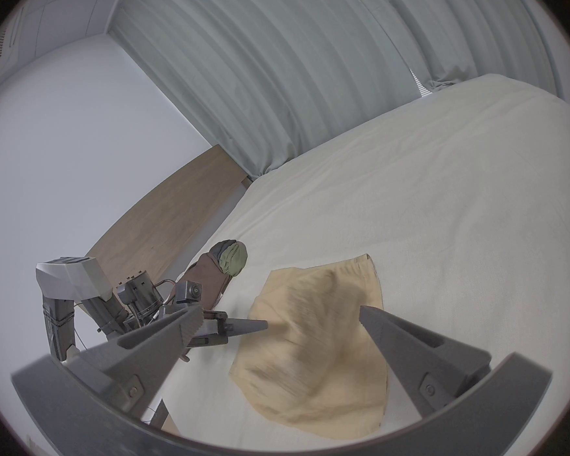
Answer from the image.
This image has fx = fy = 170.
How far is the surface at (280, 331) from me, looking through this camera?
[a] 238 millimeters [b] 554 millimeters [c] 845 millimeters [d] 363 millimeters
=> a
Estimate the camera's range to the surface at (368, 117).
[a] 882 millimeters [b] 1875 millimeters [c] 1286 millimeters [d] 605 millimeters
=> a
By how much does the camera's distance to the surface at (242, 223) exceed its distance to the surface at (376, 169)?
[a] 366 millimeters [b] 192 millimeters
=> a
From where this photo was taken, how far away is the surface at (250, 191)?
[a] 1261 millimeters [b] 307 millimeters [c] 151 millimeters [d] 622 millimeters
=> a
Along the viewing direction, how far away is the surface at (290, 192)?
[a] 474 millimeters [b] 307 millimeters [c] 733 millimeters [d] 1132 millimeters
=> c
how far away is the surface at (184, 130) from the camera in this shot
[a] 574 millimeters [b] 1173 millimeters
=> b
